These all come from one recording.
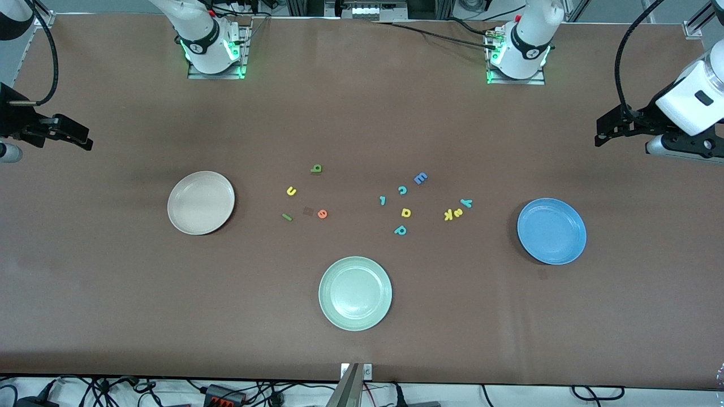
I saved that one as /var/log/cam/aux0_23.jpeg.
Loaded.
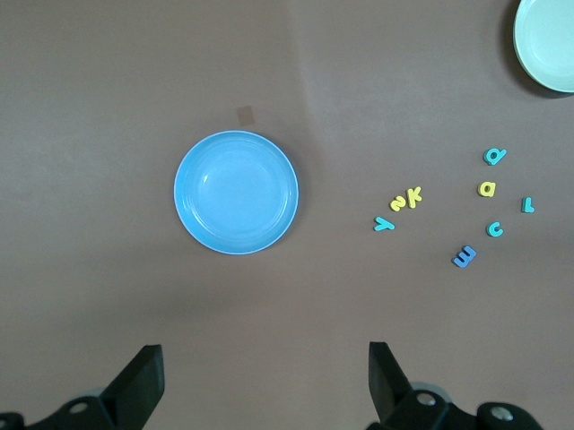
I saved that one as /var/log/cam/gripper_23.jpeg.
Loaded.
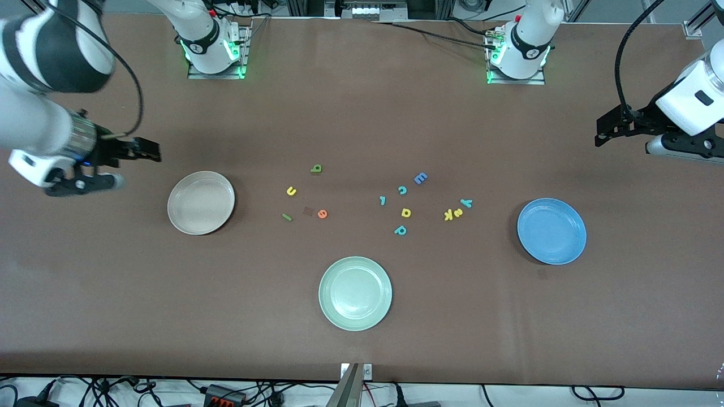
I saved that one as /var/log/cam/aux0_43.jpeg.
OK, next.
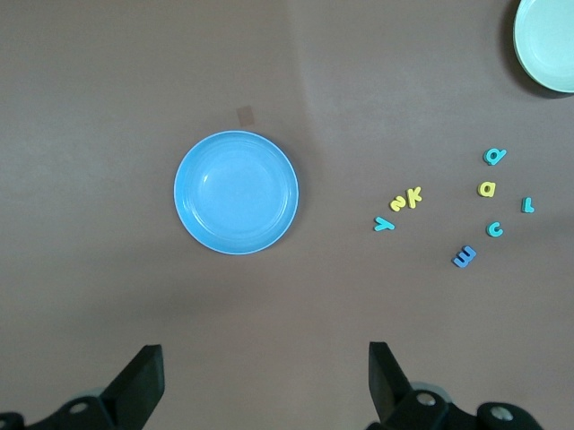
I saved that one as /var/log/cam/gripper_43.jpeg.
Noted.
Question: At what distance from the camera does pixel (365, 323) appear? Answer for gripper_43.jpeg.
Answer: 24.2 in

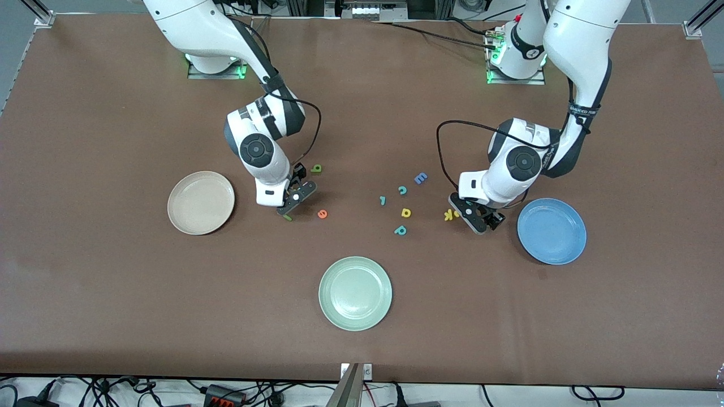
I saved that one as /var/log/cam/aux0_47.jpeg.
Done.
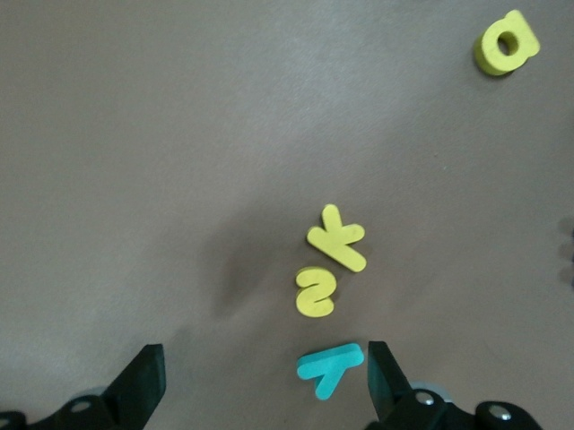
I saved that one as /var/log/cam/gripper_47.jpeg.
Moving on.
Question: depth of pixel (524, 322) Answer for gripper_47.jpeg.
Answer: 7.4 in

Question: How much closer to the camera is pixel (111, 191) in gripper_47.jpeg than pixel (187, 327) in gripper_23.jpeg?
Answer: 17.2 in

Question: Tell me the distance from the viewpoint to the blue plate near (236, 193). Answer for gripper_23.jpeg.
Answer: 22.5 in

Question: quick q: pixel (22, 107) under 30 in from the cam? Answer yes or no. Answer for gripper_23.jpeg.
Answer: yes

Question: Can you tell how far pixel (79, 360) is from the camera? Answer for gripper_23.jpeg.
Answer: 24.2 in

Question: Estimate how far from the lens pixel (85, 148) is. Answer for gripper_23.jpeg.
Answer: 22.1 in

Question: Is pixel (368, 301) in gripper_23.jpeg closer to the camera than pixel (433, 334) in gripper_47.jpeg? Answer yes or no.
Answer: no

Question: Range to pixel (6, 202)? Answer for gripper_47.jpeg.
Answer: 6.7 in

